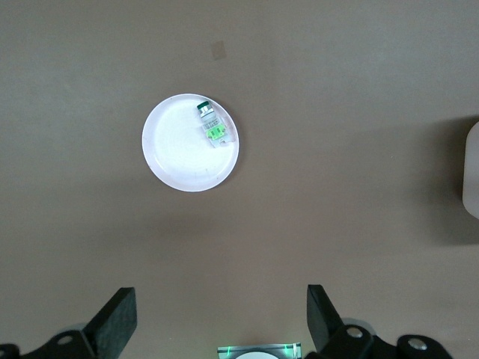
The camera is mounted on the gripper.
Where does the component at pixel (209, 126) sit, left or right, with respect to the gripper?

left

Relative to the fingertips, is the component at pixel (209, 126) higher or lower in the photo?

higher

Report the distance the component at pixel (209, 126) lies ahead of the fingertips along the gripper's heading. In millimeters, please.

373 millimetres

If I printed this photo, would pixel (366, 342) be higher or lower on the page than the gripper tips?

lower

